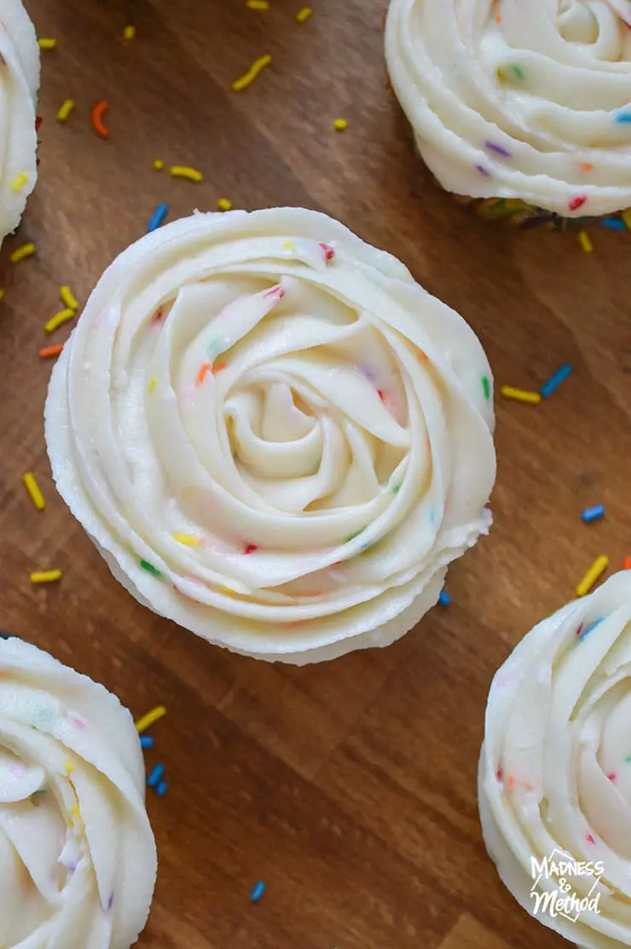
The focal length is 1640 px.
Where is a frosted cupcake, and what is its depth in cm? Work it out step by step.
Location: (274, 431)
Edges: (118, 261), (429, 606)
Span in pixels = sqrt((429 - 118)^2 + (606 - 261)^2) = 464 px
Actual span ≈ 7.2 cm
Distance = focal length * actual span / span in pixels = 1640 * 7.2 / 464 = 25.4 cm
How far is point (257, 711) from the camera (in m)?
0.28
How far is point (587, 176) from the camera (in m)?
0.26
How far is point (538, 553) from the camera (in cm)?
28.3
